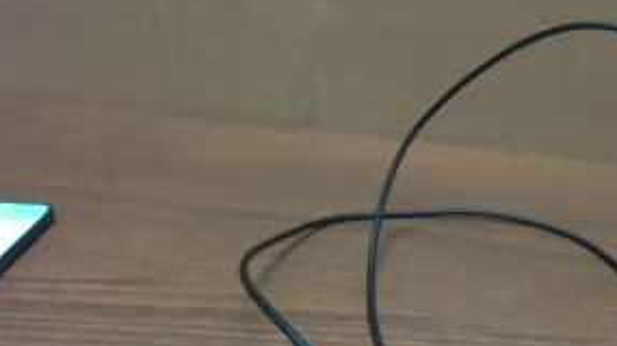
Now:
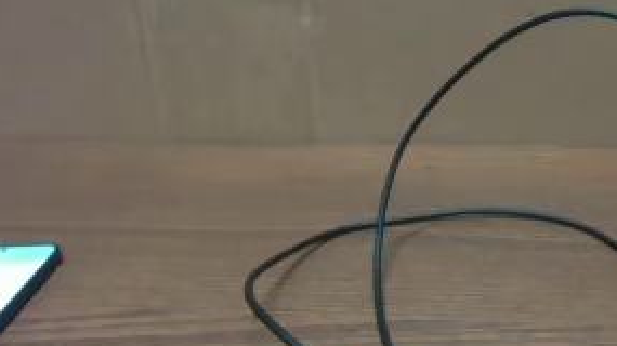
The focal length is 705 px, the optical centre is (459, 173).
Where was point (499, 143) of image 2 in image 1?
[500, 147]
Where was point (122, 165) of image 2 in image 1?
[121, 131]
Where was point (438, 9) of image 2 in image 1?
[454, 8]
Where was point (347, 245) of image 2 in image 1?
[342, 234]
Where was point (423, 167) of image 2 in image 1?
[422, 163]
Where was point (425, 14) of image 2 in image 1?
[440, 11]
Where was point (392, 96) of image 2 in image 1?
[399, 90]
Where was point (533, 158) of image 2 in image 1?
[533, 166]
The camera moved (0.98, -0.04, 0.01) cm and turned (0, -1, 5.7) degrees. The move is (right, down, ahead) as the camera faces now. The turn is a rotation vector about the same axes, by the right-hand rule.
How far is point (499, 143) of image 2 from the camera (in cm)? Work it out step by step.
Match in image 1: (500, 147)
Lens distortion: small
Without the rotation = (500, 147) rotated by (0, 1, -5.7) degrees = (510, 142)
Shift in x = 510 - 499 = 11 px
Pixels from centre = 510 - 459 = 51 px
Depth = (focal length × move right - pixels from centre × move ahead) / shift = (705 × 0.98 - 51 × 0.01) / 11 = (690.9 - 0.51) / 11 = 690.39 / 11 = 62.8 cm
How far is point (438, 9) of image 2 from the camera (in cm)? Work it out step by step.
Match in image 1: (454, 8)
Lens distortion: small
Without the rotation = (454, 8) rotated by (0, 1, -5.7) degrees = (450, 9)
Shift in x = 450 - 438 = 12 px
Pixels from centre = 450 - 459 = -9 px
Depth = (focal length × move right - pixels from centre × move ahead) / shift = (705 × 0.98 - (-9) × 0.01) / 12 = (690.9 - (-0.09)) / 12 = 690.99 / 12 = 57.6 cm
